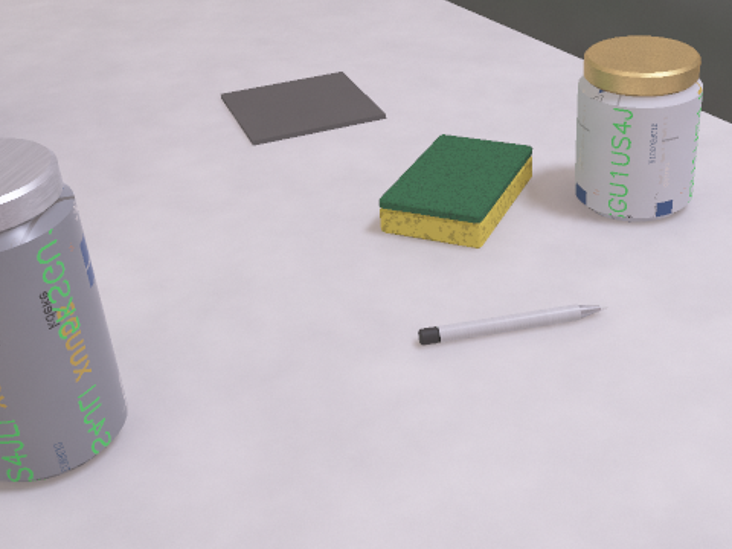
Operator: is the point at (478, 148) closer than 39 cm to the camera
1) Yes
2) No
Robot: 2)
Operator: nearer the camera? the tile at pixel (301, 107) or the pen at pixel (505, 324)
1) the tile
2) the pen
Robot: 2)
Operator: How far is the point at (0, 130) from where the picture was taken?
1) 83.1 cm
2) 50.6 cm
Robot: 1)
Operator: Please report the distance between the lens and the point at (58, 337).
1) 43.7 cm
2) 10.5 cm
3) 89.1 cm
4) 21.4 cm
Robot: 1)
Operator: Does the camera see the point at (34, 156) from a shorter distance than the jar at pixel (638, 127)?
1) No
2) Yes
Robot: 2)
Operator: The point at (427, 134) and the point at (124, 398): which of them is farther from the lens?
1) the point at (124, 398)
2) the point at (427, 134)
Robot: 2)
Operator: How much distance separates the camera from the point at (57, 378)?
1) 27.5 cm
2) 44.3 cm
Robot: 2)
